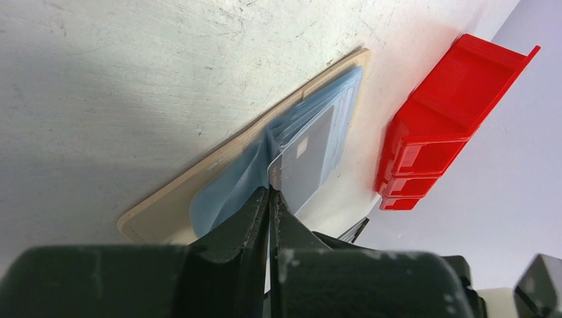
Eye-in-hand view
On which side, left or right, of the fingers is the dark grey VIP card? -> right
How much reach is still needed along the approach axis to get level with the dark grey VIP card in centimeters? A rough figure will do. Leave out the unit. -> 2
